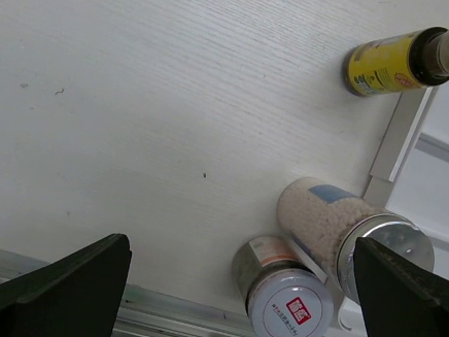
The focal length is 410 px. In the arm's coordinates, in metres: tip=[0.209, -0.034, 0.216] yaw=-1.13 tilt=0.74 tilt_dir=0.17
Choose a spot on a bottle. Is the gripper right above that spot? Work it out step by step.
Bottle: pixel (420, 59)
Where the gripper would land: (193, 176)
Error right in the image ≈ 0.131 m
Error up in the image ≈ 0.084 m
Image right, in the arm's axes = (cos(yaw), sin(yaw)) = (cos(-1.13), sin(-1.13)) = (0.427, -0.904)
Image up, in the arm's axes = (-sin(yaw), cos(yaw)) = (0.904, 0.427)
Move = error right × image right + error up × image up = 0.131 × (0.427, -0.904) + 0.084 × (0.904, 0.427) = (0.132, -0.083) m
New position = tip + move = (0.209, -0.034) + (0.132, -0.083) = (0.341, -0.117) m
Length of the move = √(0.132² + (-0.083)²) = 0.156 m
Lined up (within 0.02 m)? 0.156 ≥ 0.02, so no
